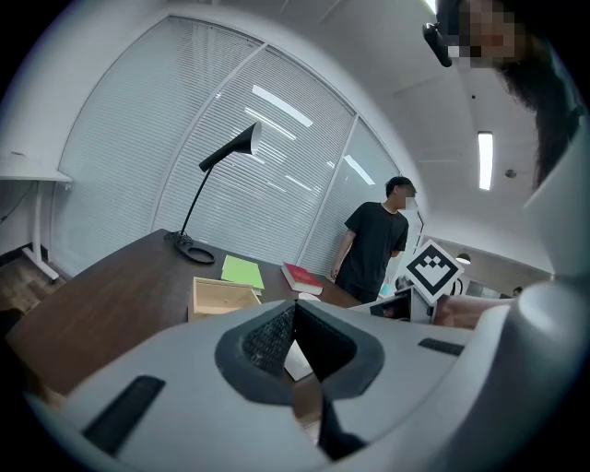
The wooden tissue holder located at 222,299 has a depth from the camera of 0.321m.
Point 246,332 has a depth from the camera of 0.058m.
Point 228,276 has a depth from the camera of 0.453m.
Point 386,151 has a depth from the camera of 1.395m.
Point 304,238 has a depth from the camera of 1.120m.
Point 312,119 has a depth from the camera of 0.920m.
